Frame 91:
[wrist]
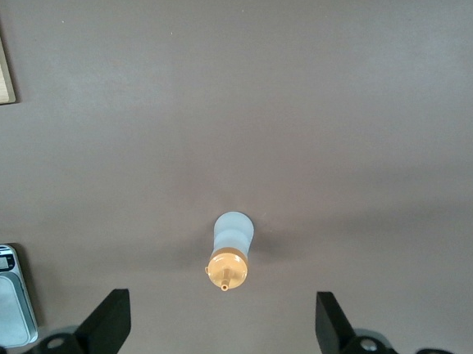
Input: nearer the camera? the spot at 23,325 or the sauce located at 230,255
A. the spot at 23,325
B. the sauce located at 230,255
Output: B. the sauce located at 230,255
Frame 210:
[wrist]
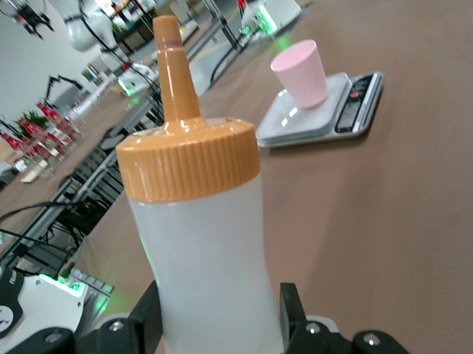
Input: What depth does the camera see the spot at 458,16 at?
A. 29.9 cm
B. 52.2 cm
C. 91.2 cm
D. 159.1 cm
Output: B. 52.2 cm
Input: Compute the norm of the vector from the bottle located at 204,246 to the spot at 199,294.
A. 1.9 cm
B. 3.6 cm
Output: A. 1.9 cm
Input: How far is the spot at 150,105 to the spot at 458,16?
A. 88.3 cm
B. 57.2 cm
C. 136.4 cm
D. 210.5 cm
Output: C. 136.4 cm
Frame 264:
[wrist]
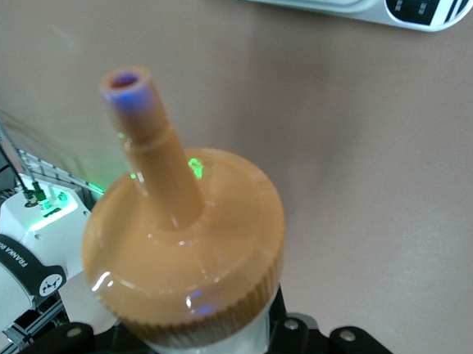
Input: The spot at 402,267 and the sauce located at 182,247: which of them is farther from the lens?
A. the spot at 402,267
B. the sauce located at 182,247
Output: A. the spot at 402,267
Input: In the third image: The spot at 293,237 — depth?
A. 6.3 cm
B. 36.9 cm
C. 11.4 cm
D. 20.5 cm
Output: B. 36.9 cm
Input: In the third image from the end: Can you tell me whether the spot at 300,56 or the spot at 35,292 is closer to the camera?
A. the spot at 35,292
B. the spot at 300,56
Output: B. the spot at 300,56
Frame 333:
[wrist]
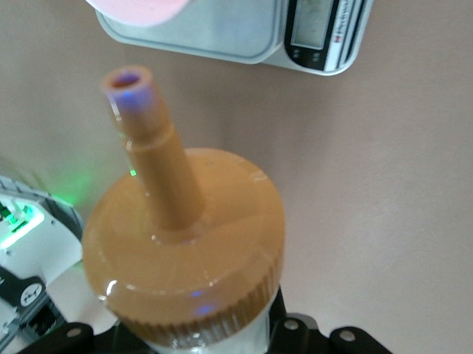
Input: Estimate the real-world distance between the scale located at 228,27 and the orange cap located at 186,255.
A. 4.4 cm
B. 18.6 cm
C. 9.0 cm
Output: B. 18.6 cm
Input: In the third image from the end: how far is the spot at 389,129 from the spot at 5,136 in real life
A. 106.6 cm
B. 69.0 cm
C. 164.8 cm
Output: C. 164.8 cm
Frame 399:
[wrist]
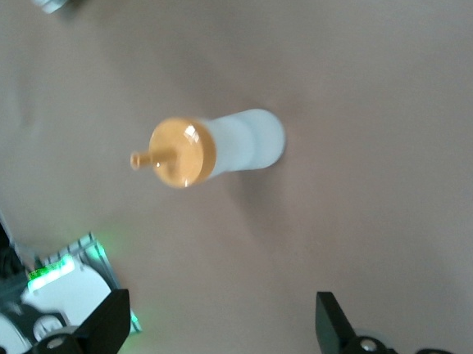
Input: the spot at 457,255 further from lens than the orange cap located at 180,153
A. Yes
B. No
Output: A. Yes
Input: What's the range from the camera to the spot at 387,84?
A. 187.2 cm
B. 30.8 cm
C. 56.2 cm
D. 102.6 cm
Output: B. 30.8 cm
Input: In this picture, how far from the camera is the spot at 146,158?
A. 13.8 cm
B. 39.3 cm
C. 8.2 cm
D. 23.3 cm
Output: D. 23.3 cm
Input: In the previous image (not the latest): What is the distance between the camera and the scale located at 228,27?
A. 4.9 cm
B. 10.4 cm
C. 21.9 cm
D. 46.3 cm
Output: C. 21.9 cm
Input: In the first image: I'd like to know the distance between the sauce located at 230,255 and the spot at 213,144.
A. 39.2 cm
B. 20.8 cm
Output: B. 20.8 cm
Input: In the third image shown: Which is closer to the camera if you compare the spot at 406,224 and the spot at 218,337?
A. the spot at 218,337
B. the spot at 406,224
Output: A. the spot at 218,337
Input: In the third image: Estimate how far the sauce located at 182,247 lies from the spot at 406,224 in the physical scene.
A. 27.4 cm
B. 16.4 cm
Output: A. 27.4 cm
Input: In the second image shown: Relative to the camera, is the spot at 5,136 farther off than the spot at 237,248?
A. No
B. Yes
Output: B. Yes
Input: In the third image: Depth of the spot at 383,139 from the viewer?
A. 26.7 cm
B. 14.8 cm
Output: A. 26.7 cm
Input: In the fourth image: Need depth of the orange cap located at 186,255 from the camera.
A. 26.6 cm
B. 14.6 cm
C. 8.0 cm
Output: C. 8.0 cm
